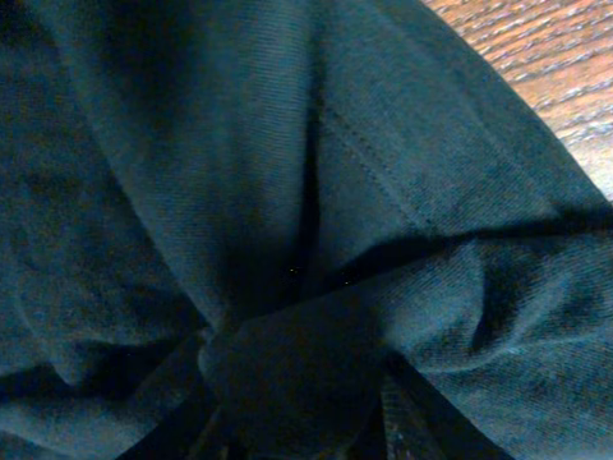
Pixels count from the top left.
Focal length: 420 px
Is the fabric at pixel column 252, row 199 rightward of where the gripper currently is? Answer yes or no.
No.
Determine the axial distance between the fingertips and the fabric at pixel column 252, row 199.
16 mm.
